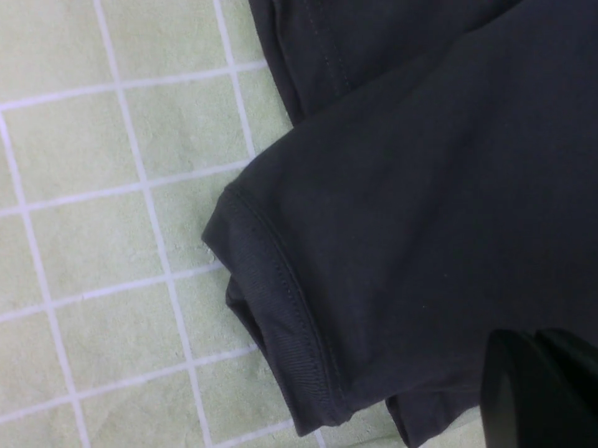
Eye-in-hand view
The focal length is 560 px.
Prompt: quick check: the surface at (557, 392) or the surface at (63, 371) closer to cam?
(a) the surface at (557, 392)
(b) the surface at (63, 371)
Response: a

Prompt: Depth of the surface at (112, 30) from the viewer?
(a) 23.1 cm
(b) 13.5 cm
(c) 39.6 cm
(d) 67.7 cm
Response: a

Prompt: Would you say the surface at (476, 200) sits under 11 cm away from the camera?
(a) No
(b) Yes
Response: a

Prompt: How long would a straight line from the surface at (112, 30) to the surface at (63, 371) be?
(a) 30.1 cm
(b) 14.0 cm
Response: b

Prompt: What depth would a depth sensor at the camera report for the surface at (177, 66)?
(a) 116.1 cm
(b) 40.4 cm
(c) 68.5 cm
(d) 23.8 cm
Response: d

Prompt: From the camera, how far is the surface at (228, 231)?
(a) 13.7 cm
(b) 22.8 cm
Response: b

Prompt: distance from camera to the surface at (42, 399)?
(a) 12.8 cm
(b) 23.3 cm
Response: b

